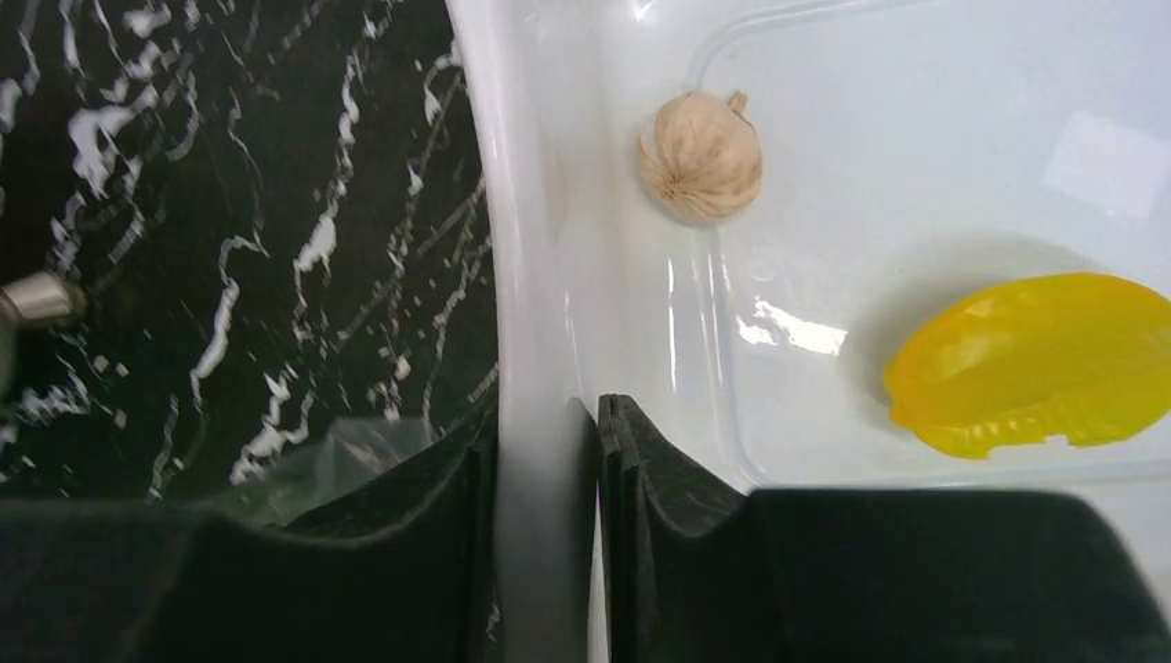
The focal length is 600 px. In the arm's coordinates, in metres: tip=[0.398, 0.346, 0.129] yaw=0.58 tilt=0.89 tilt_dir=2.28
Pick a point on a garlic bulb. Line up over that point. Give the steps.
Garlic bulb: at (700, 159)
Spot straight below the gripper: (553, 406)
Gap right in the picture ~ 0.041 m
Gap up in the picture ~ 0.086 m
Picture right, in the arm's axes = (cos(yaw), sin(yaw)) = (cos(0.58), sin(0.58)) = (0.836, 0.548)
Picture up, in the arm's axes = (-sin(yaw), cos(yaw)) = (-0.548, 0.836)
Move = gap right * picture right + gap up * picture up = 0.041 * (0.836, 0.548) + 0.086 * (-0.548, 0.836) = (-0.013, 0.094) m
Goal = tip + move = (0.398, 0.346) + (-0.013, 0.094) = (0.385, 0.440) m
Distance to move = sqrt((-0.013)**2 + 0.094**2) = 0.095 m
Already lined up (within 0.02 m)? 0.095 >= 0.02, so no
